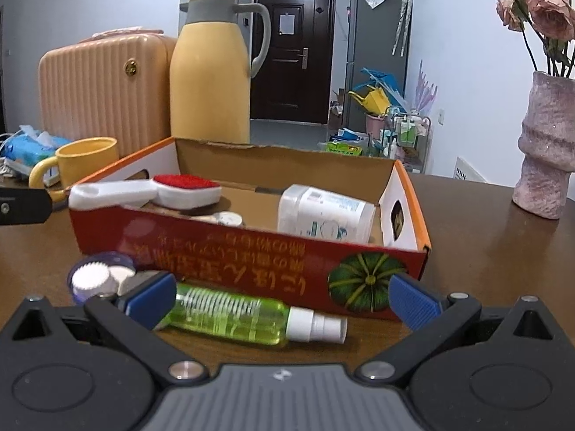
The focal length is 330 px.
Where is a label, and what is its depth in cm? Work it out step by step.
Location: (327, 214)
Opposite edges: (299, 209), (358, 224)
Apparent size = √((358 - 299)² + (224 - 209)²) = 61 px
True size ≈ 5.4 cm
Depth = focal length · true size / apparent size = 330 · 5.4 / 61 = 29.2 cm
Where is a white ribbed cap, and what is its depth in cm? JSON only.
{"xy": [305, 325], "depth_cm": 20.5}
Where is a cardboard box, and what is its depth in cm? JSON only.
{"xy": [254, 260], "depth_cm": 23.9}
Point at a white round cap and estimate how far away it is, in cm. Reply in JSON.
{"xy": [94, 278], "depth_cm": 23.6}
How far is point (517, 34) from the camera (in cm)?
80.0
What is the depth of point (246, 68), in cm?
49.9
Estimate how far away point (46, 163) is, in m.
0.36
